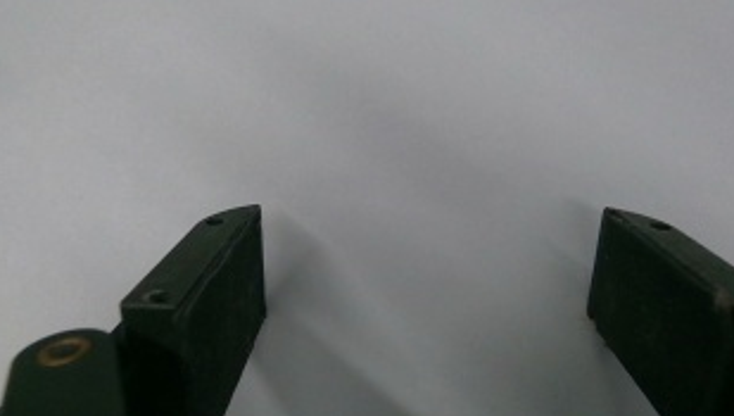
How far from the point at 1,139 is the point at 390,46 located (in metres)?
0.10

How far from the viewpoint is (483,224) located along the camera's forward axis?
0.370ft

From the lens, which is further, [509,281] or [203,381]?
[509,281]

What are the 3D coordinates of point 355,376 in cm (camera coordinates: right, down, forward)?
(-0.2, 3.4, 10.3)

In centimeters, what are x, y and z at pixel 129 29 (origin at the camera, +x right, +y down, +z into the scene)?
(-6.1, -4.6, 13.2)

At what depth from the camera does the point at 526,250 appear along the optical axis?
11.1 cm

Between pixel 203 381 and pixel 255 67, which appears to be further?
pixel 255 67

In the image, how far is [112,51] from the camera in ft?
0.43

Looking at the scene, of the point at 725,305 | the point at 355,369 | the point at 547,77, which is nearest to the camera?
the point at 725,305

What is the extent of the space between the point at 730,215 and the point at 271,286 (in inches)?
4.00

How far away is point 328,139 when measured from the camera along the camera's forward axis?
0.12m

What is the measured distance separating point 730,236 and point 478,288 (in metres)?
0.06

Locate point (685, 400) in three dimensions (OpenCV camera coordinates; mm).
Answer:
(42, 25, 67)

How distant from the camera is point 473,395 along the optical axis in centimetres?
10.2

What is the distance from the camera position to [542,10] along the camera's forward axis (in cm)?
13.1

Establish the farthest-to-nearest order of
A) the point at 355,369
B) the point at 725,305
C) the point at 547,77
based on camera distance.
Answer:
the point at 547,77 > the point at 355,369 > the point at 725,305

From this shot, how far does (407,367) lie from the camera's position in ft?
0.34

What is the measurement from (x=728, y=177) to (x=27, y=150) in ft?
0.53

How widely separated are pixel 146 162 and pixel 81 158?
0.01m

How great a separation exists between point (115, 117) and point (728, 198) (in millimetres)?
143

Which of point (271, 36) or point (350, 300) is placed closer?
point (350, 300)

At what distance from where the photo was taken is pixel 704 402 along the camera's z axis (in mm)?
63

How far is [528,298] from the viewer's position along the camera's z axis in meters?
0.11
